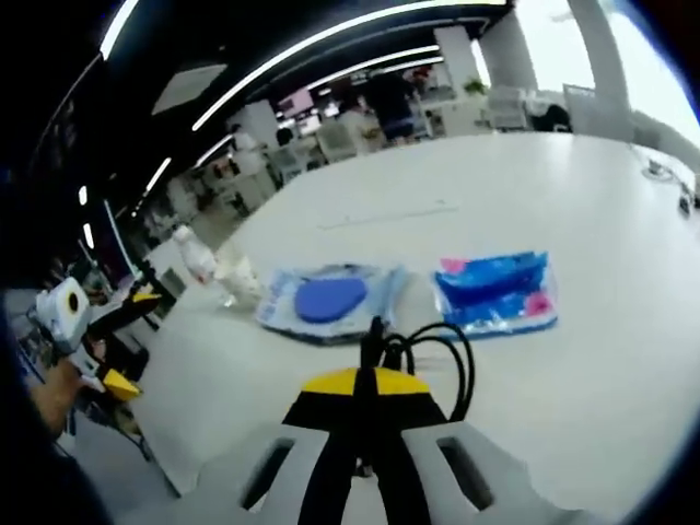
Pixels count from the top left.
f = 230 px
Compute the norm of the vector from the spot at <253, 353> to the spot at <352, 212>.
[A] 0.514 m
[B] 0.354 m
B

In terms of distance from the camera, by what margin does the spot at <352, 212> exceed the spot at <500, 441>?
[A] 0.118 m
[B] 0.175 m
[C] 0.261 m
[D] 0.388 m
D

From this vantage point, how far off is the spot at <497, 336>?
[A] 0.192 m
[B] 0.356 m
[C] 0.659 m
A

